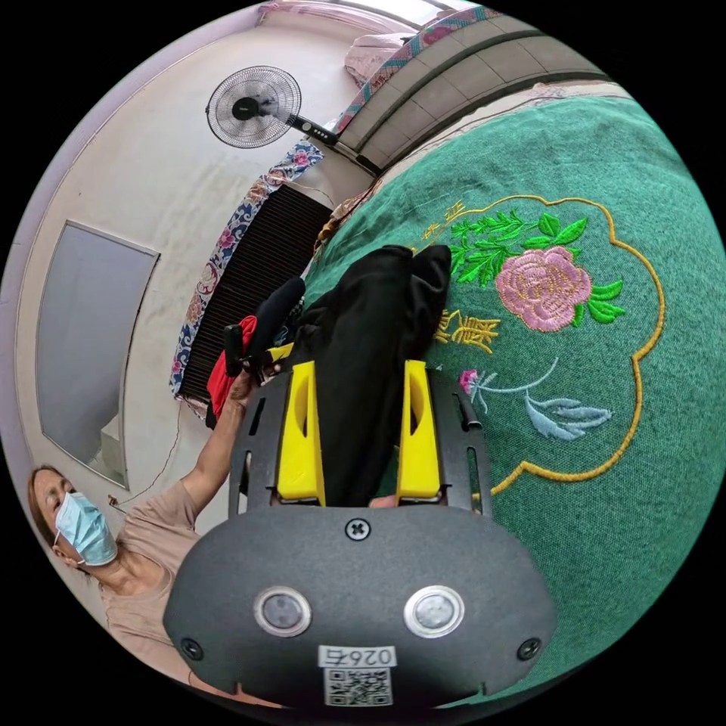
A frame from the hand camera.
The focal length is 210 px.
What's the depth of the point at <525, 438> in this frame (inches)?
approx. 3.6 inches
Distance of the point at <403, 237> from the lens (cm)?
approx. 28.3 centimeters
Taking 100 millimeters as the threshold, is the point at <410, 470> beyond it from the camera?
no
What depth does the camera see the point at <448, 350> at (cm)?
approx. 15.9 centimeters
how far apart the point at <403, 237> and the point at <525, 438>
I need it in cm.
approx. 30.3 centimeters
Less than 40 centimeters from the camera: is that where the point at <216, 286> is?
no
